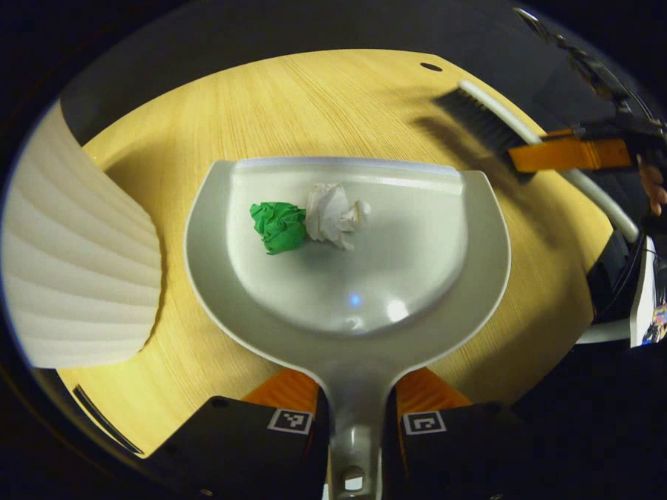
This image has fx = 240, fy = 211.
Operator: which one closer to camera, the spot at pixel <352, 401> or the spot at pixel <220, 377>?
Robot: The spot at pixel <352, 401>
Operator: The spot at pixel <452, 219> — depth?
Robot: Approximately 0.159 m
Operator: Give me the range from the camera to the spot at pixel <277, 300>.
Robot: Approximately 0.148 m
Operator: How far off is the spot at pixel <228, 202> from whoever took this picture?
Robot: Approximately 0.162 m
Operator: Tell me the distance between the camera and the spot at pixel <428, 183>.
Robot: Approximately 0.164 m
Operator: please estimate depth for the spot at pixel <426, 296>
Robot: Approximately 0.145 m
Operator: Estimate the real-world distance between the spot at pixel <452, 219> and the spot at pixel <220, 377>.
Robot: Approximately 0.241 m
